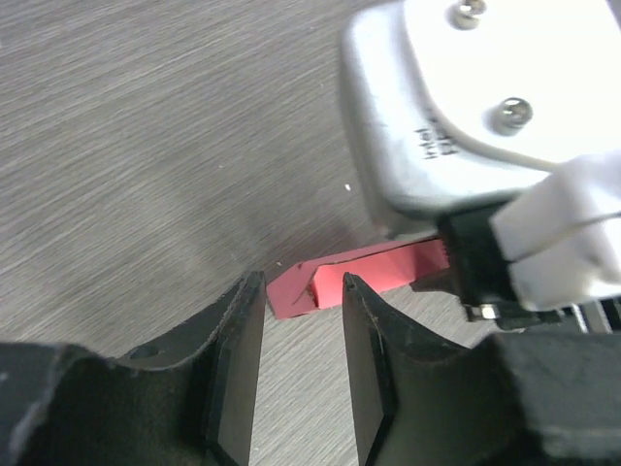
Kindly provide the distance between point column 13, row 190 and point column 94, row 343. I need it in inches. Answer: 4.0
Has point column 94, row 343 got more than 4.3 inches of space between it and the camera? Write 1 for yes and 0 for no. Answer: 1
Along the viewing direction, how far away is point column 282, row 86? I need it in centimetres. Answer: 28.8
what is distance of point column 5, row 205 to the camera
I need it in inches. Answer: 8.6
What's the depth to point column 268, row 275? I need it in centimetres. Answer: 26.3
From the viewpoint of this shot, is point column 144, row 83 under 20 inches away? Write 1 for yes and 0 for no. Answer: 1
